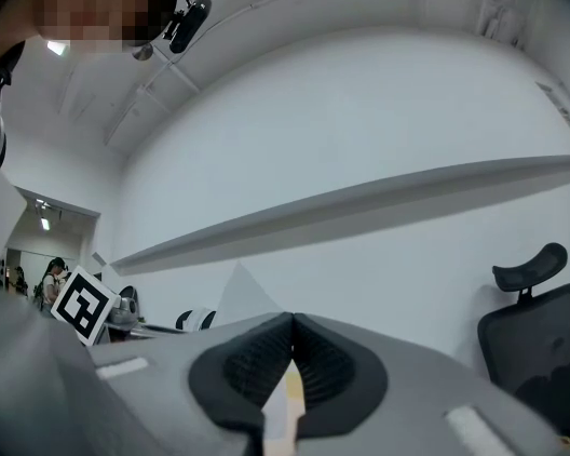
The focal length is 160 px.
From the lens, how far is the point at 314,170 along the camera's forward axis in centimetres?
64.5

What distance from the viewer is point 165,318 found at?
1.040 m

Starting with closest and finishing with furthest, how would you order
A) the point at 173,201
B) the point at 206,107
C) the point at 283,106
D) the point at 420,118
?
the point at 420,118, the point at 283,106, the point at 173,201, the point at 206,107

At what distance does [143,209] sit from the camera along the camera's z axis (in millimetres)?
1186

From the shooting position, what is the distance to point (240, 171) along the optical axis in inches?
31.49

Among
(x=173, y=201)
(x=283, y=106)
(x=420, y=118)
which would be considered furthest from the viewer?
(x=173, y=201)

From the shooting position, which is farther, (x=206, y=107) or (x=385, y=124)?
(x=206, y=107)

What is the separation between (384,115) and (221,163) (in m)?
0.875

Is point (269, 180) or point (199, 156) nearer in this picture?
point (269, 180)

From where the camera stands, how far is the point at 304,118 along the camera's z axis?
2.416ft

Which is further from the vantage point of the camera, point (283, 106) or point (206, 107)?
point (206, 107)

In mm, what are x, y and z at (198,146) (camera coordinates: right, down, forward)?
(-628, -586, 1038)

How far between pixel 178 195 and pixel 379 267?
123.1cm

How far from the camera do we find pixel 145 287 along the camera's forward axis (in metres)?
1.218

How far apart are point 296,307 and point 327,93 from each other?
1.123 m

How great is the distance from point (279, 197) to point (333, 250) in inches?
13.16

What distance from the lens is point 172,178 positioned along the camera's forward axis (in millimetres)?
1073

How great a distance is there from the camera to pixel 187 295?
0.986 meters

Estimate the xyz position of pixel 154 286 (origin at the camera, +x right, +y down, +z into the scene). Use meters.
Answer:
(-1.125, 0.497, 1.155)

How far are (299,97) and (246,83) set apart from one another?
24.75 inches

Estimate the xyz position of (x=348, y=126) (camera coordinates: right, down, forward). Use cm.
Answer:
(27.9, -45.7, 63.8)

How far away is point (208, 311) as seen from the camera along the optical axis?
0.825 metres

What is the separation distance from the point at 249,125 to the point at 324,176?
59.6cm
